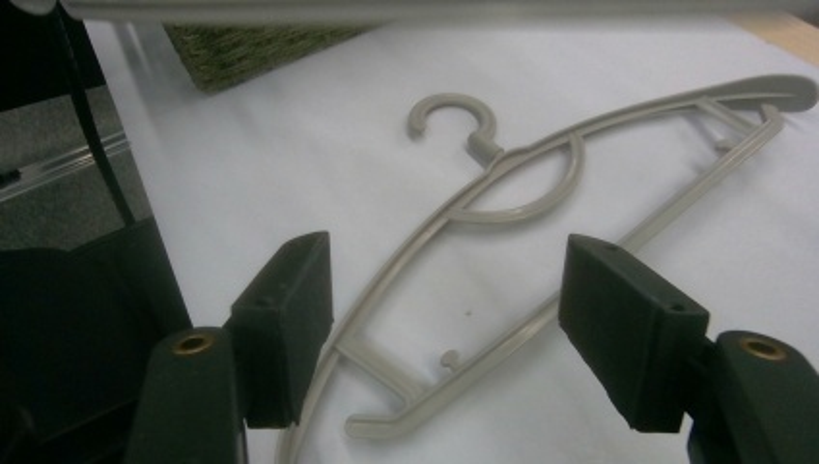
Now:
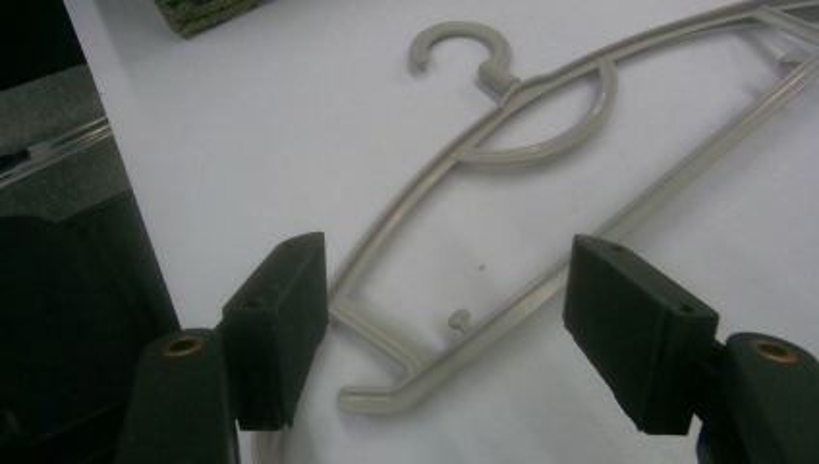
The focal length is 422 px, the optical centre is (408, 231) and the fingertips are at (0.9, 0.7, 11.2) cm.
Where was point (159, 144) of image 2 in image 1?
[183, 191]
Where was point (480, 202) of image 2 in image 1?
[468, 256]
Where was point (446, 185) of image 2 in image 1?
[439, 241]
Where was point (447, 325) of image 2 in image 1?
[439, 364]
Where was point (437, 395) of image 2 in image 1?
[430, 423]
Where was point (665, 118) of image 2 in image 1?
[624, 188]
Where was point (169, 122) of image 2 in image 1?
[192, 172]
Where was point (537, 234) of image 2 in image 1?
[518, 286]
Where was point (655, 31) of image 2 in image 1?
[617, 112]
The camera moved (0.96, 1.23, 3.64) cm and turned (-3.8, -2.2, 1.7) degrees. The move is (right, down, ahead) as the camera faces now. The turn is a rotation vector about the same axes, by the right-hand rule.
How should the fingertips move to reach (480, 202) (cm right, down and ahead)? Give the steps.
Match in image 1: (468, 256)
Lens distortion: small
Corrected for the turn = (468, 256) rotated by (3.8, 2.2, -1.7) degrees = (485, 226)
Parallax in y = 226 - 202 = 24 px
Pixels from centre = 226 - 231 = -5 px
Depth = (focal length * move down - pixels from centre * move ahead) / parallax = (422 * 1.23 - (-5) * 3.64) / 24 = (519.06 - (-18.2)) / 24 = 537.26 / 24 = 22.4 cm
Right of the camera = (x - centre x) * depth / focal length = (480 - 408) * 22.4 / 422 = 3.8 cm
Down from the camera = (y - centre y) * depth / focal length = (202 - 231) * 22.4 / 422 = -1.5 cm
From the fingertips = (right, down, depth) - fingertips = (3.8, -1.5, 22.4) - (0.9, 0.7, 11.2) = (2.9, -2.2, 11.2) cm
Between the fingers? no
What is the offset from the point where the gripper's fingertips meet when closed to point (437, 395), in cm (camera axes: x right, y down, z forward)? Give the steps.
Match in image 1: (430, 423)
Lens distortion: small
Corrected for the turn = (430, 423) rotated by (3.8, 2.2, -1.7) degrees = (451, 390)
Parallax in x = 451 - 437 = 14 px
Pixels from centre = 451 - 408 = 43 px
Depth = (focal length * move right - pixels from centre * move ahead) / parallax = (422 * 0.96 - 43 * 3.64) / 14 = (405.12 - 156.52) / 14 = 248.6 / 14 = 17.8 cm
Right of the camera = (x - centre x) * depth / focal length = (437 - 408) * 17.8 / 422 = 1.2 cm
Down from the camera = (y - centre y) * depth / focal length = (395 - 231) * 17.8 / 422 = 6.9 cm
From the fingertips = (right, down, depth) - fingertips = (1.2, 6.9, 17.8) - (0.9, 0.7, 11.2) = (0.3, 6.2, 6.6) cm
Between the fingers? no
